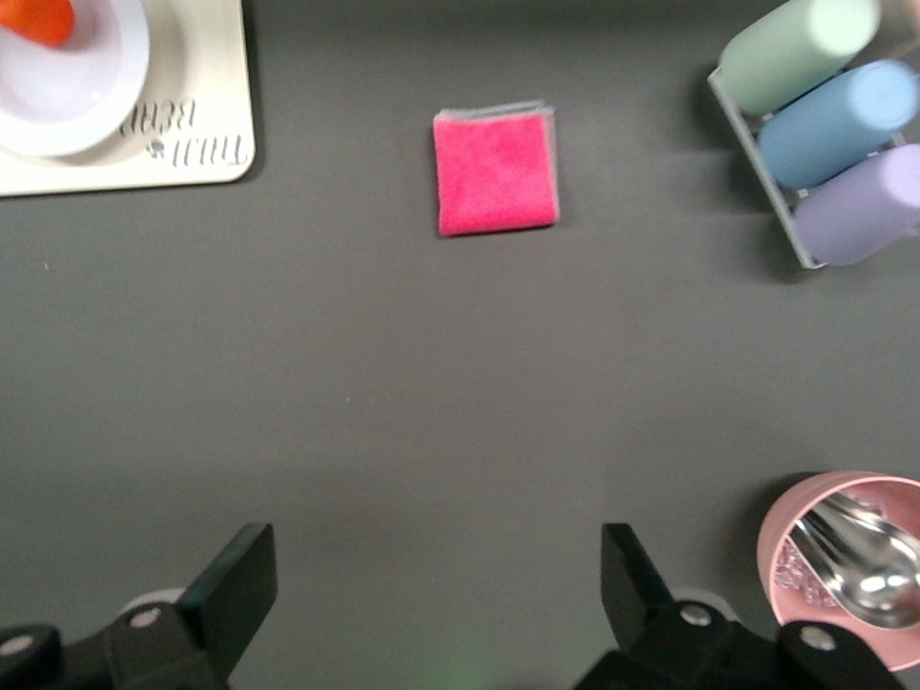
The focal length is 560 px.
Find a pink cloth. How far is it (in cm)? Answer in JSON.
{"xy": [493, 151], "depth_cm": 55.3}
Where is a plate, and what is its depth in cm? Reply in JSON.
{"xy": [68, 94], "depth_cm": 57.5}
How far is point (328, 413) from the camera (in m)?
0.61
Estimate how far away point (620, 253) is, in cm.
57.6
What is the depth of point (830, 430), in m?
0.59
